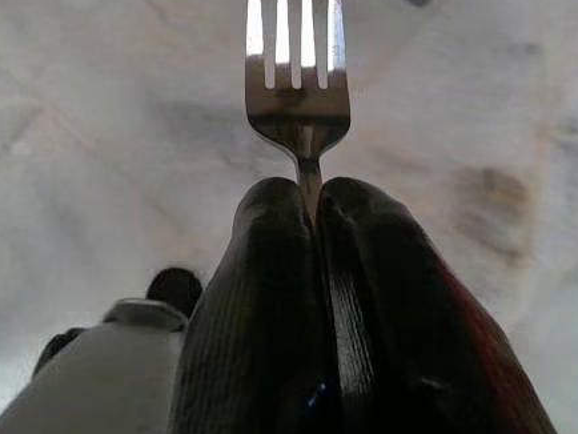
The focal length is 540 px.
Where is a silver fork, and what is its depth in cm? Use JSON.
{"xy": [302, 119], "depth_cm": 11.5}
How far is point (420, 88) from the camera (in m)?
0.680
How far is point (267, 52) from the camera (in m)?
0.128
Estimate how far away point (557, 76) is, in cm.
68.1
